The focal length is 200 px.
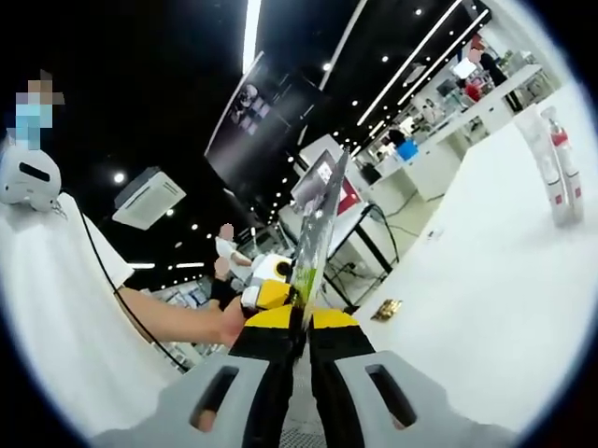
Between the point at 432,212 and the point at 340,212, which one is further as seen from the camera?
the point at 432,212

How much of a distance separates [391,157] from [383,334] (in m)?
3.41

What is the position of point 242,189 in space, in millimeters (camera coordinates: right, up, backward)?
(-263, 142, -860)

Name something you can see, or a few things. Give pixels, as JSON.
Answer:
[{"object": "white-and-red bottles", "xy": [559, 177]}]

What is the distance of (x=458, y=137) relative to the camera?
2.19 m

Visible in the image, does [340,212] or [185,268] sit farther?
[185,268]

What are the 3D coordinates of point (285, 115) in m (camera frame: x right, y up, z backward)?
(-0.053, 0.363, -0.613)

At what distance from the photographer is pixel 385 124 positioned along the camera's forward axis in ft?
17.21

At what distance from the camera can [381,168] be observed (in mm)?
3333

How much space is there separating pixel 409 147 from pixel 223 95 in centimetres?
277.8

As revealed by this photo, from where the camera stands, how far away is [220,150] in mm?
825

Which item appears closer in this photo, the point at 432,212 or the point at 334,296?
the point at 334,296

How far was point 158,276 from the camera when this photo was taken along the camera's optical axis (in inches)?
180.60

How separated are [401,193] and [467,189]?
340.8 centimetres

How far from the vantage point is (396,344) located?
26.1cm

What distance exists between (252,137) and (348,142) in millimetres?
5407

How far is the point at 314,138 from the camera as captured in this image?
497.2cm

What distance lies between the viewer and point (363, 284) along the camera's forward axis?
2.03 meters
